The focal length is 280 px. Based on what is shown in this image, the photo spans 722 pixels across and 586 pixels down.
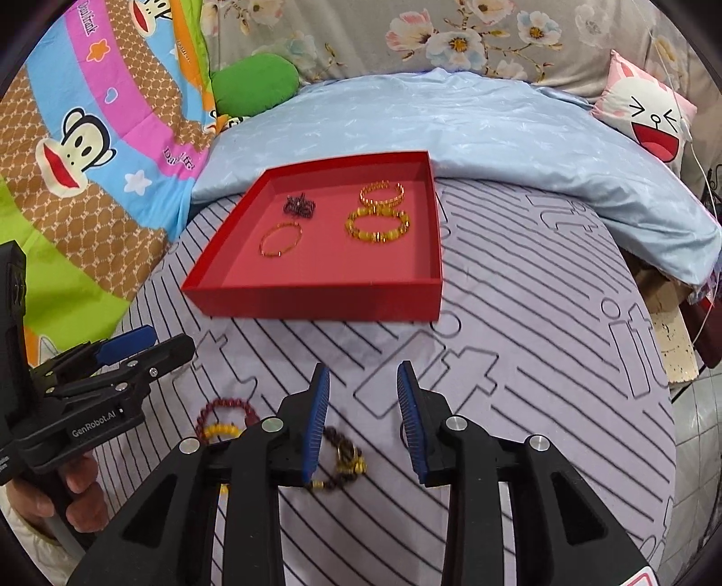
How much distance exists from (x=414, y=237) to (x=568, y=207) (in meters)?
0.242

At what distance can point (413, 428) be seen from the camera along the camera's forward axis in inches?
3.36

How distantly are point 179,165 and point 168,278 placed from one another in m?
0.318

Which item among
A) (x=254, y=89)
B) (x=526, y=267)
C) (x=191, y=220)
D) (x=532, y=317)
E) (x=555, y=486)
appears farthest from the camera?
(x=254, y=89)

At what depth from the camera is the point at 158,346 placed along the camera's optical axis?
0.133m

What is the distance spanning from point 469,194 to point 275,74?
0.934 meters

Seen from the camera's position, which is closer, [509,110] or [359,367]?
[359,367]

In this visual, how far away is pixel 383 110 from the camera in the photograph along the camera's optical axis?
0.519 metres

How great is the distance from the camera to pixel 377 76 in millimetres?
774

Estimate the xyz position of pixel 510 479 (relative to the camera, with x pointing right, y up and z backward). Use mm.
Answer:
(45, -53, -64)

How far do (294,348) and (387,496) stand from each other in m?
0.140

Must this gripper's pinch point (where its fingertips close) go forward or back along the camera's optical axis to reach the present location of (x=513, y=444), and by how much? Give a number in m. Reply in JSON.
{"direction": "back", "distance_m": 0.059}

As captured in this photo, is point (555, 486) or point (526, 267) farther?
point (526, 267)

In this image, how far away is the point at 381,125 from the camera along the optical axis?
0.446 metres

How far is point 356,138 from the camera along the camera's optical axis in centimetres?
42.2

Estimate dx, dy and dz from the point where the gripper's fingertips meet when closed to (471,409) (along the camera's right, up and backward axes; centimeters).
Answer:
(7.5, -3.8, -4.6)

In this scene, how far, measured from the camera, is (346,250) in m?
0.295

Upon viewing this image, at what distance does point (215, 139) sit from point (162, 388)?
74.5 cm

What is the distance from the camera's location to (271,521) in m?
0.045

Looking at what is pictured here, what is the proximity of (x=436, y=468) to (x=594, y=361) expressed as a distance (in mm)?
202

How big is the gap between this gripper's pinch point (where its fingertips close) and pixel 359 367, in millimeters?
83

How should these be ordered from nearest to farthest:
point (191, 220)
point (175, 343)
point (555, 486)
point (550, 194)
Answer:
point (555, 486) → point (175, 343) → point (550, 194) → point (191, 220)

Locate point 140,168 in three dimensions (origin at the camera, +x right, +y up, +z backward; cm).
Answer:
(-44.8, 27.3, -38.1)

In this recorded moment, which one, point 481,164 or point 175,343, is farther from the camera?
point 481,164

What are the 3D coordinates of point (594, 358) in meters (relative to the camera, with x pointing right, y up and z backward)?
(0.193, -0.046, -0.170)

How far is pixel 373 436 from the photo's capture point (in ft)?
0.583

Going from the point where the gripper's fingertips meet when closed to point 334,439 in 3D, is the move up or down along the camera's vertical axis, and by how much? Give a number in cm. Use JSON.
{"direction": "down", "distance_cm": 5.9}
